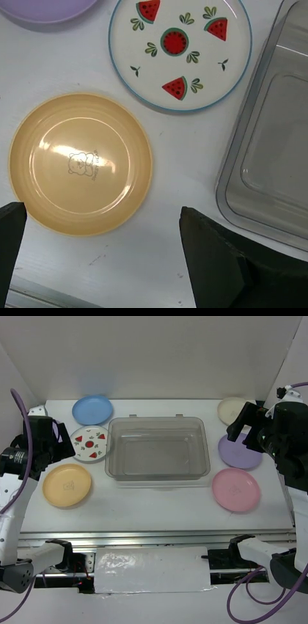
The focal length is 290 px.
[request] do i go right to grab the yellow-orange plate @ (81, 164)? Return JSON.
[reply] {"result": false}
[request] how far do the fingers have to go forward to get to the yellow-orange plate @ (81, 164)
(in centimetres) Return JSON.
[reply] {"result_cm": 19.8}
